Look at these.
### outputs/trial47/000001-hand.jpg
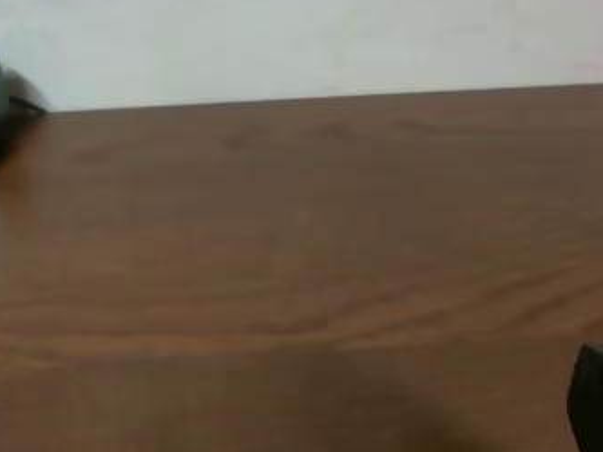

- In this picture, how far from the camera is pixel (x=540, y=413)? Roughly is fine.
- Roughly 287mm.
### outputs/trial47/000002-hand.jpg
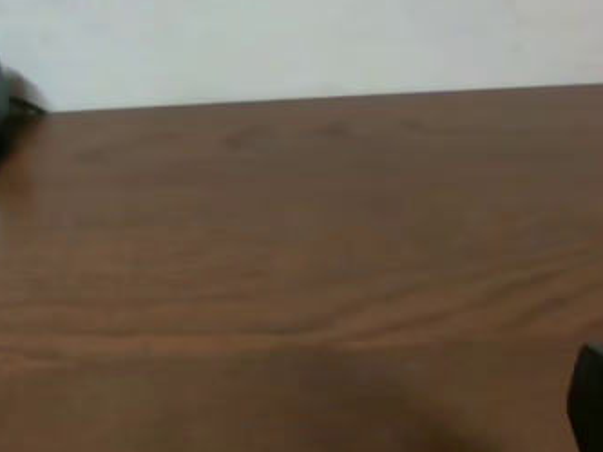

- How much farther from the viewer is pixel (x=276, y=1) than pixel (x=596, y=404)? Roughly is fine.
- Roughly 439mm.
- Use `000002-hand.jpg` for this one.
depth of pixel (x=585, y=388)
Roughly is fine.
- Roughly 96mm.
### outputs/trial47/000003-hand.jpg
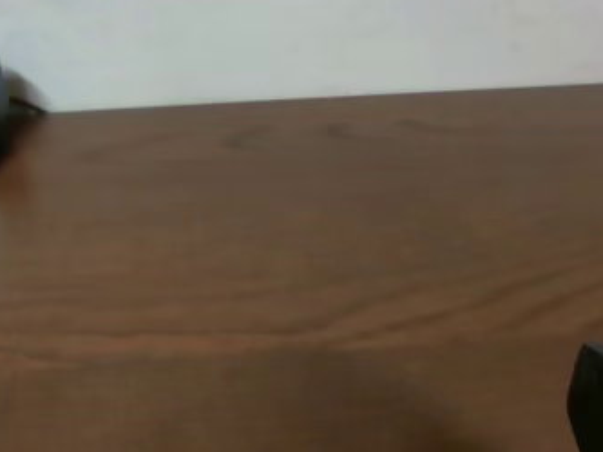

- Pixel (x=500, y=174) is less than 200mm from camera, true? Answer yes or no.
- No.
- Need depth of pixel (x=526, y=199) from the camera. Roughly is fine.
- Roughly 437mm.
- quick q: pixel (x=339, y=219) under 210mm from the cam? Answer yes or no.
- No.
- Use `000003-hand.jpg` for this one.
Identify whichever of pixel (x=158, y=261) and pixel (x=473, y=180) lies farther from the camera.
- Pixel (x=473, y=180).
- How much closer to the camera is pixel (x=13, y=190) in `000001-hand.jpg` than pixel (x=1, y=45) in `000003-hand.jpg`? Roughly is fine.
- 74mm.
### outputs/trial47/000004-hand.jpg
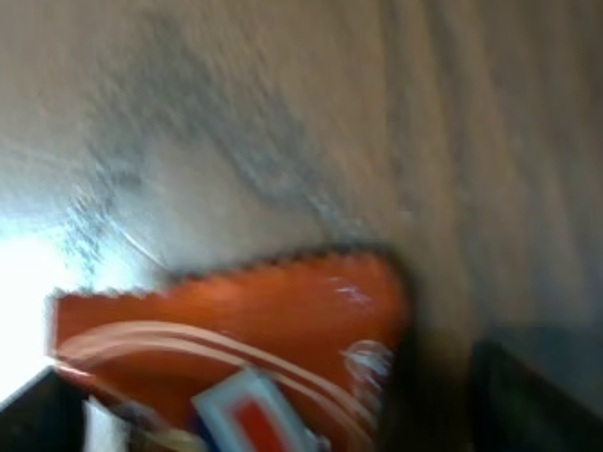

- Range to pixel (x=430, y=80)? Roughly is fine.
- Roughly 103mm.
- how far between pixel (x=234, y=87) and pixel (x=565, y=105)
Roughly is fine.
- Roughly 57mm.
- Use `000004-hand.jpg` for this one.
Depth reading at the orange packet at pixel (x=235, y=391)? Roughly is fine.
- Roughly 86mm.
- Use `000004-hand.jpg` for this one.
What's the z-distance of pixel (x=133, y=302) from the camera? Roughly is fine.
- Roughly 91mm.
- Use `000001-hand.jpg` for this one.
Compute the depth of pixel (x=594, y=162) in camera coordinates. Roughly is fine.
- Roughly 481mm.
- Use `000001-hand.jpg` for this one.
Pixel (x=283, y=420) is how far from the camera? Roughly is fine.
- Roughly 283mm.
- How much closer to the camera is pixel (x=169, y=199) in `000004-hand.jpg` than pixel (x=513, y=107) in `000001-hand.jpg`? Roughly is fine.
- 461mm.
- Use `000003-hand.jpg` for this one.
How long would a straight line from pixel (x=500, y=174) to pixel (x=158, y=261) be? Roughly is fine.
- Roughly 270mm.
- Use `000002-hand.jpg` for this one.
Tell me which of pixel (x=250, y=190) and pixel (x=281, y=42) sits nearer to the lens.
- Pixel (x=250, y=190).
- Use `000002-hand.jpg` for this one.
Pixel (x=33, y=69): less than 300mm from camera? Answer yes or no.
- No.
